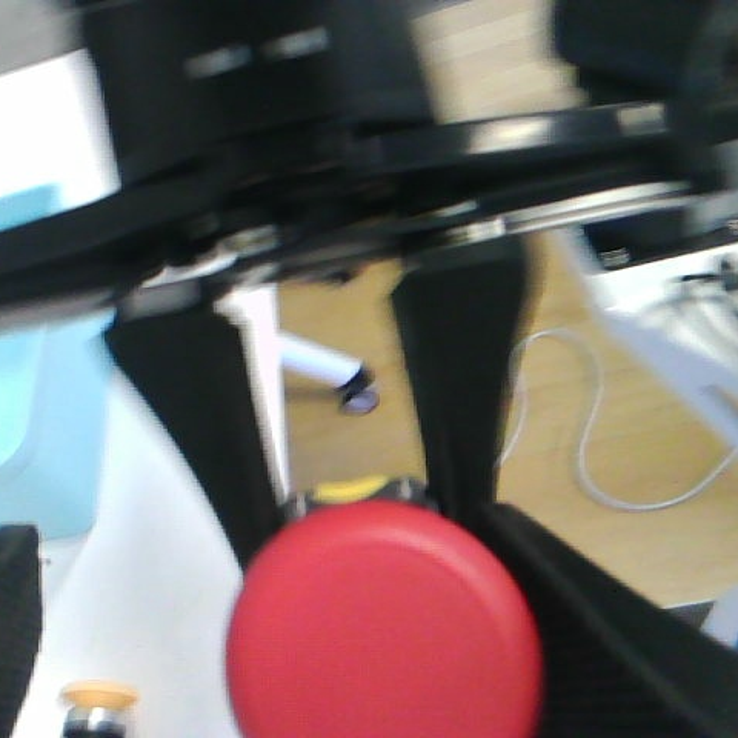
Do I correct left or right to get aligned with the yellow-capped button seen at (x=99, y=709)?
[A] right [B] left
[B] left

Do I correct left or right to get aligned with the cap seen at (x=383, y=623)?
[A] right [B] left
[A] right

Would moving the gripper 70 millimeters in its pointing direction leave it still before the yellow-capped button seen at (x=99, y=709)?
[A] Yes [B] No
[A] Yes

